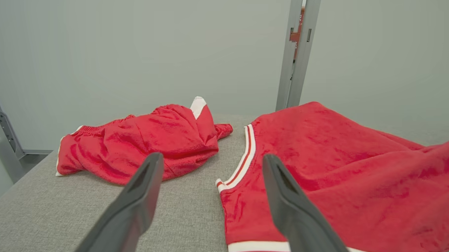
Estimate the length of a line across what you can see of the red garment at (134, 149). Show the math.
Actual span ≈ 25.2 cm
Endpoints: (56, 170), (230, 125)
Span in pixels = sqrt((230 - 56)^2 + (170 - 125)^2) = 180 px
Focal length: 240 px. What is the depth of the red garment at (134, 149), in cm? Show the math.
Depth = focal length * actual span / span in pixels = 240 * 25.2 / 180 = 33.6 cm
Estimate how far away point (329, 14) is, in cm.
63.2
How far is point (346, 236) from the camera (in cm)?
20.5
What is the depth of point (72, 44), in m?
0.711
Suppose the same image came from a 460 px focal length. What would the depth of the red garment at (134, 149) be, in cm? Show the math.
Depth = focal length * actual span / span in pixels = 460 * 25.2 / 180 = 64.4 cm
